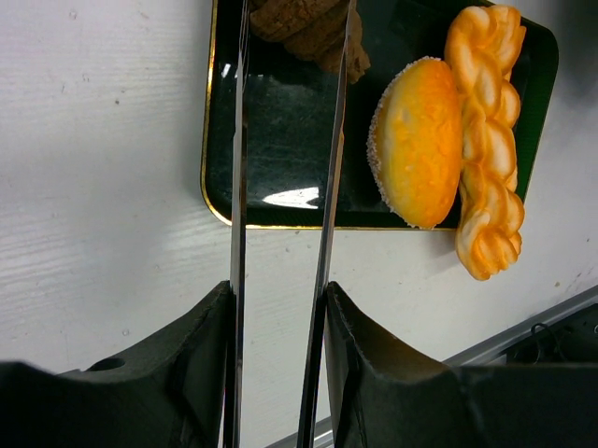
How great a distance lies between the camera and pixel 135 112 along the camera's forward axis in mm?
209

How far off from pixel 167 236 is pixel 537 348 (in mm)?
470

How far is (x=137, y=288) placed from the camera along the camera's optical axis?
0.233 meters

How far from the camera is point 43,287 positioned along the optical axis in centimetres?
20.9

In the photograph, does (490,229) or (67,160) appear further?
(490,229)

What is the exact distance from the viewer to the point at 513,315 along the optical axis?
44.3cm

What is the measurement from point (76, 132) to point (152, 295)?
0.356 ft

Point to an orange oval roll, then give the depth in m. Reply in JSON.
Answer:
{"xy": [418, 140], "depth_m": 0.242}

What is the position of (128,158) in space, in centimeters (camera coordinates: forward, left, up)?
(21.3, 10.4, 4.0)

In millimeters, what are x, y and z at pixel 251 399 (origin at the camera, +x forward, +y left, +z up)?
(295, 43, -140)

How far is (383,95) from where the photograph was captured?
252 mm

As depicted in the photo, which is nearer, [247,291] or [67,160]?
[67,160]

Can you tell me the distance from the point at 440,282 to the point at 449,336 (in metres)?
0.073

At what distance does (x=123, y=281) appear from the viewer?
0.228 m

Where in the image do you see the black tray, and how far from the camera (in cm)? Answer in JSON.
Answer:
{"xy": [276, 140], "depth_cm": 24.9}

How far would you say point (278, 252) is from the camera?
274mm

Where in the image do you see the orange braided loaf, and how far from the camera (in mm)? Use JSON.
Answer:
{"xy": [486, 140], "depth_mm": 293}

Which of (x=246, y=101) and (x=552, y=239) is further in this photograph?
(x=552, y=239)

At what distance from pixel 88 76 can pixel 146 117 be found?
0.113ft

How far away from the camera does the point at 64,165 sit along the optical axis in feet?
0.653
